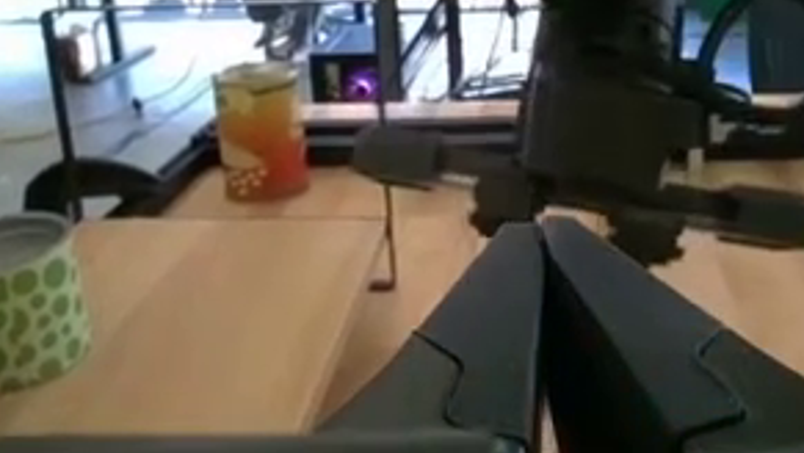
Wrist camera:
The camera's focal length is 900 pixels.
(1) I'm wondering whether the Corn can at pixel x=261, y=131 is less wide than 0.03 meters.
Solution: no
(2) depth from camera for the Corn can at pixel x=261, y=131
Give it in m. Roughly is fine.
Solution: 0.68
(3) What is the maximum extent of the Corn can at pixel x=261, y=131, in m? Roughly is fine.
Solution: 0.11
